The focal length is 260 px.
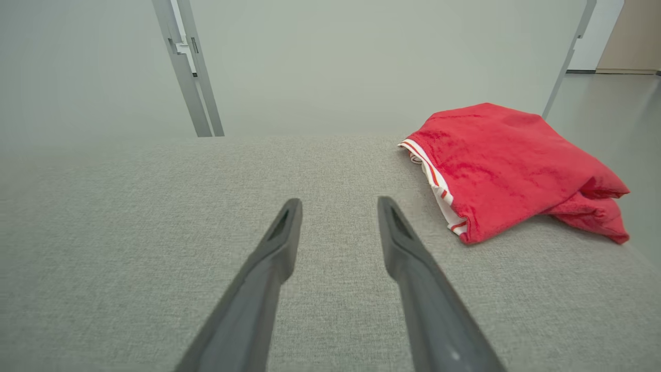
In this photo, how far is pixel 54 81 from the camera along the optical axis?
25.19 inches

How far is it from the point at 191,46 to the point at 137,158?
1.290 feet

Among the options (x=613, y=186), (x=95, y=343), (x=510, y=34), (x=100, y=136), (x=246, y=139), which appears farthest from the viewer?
(x=100, y=136)

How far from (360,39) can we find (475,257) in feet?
1.91

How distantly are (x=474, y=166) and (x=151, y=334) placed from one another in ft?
1.05

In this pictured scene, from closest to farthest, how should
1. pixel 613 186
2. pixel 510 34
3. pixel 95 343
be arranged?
pixel 95 343, pixel 613 186, pixel 510 34

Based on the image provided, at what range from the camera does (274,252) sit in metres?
0.08

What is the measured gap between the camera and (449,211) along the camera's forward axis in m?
0.26

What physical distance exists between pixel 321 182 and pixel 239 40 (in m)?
0.51

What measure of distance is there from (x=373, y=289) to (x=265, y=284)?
0.14 metres

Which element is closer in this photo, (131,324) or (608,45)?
(131,324)

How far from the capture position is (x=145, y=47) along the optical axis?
613mm

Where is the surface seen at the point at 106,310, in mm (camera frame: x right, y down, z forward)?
(-166, 92, 184)

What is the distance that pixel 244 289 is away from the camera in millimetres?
69

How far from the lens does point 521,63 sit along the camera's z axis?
0.65 m

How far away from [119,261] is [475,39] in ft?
2.62

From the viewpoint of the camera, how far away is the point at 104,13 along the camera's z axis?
1.849ft

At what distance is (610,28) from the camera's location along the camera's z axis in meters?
2.42

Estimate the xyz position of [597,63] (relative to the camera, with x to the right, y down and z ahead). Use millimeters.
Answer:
(2960, -1361, 2670)

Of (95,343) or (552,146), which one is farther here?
(552,146)

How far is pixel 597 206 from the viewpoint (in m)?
0.23

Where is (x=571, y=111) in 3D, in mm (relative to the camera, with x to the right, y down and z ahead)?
(2060, -644, 2111)

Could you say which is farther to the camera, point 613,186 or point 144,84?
point 144,84
